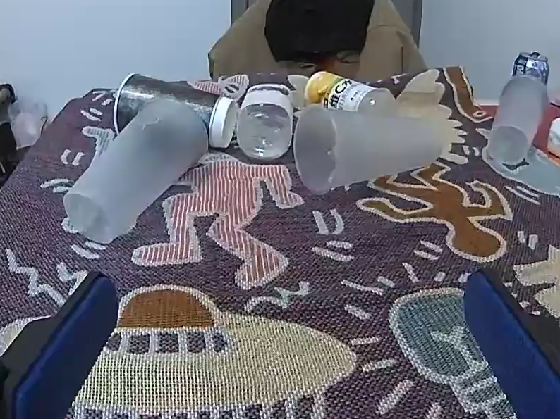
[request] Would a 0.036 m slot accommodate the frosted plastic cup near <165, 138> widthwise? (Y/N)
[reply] N
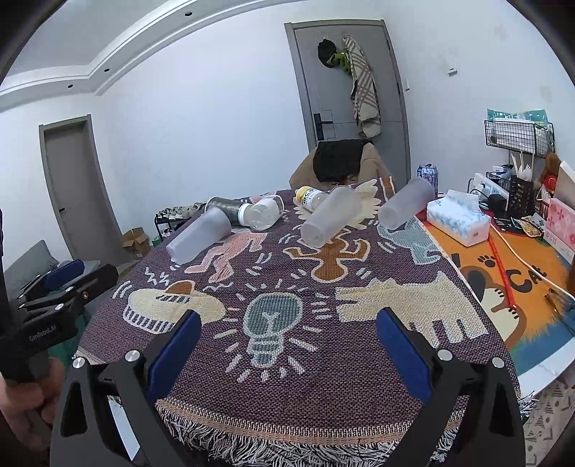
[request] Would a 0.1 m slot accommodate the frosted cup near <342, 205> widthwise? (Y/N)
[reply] Y
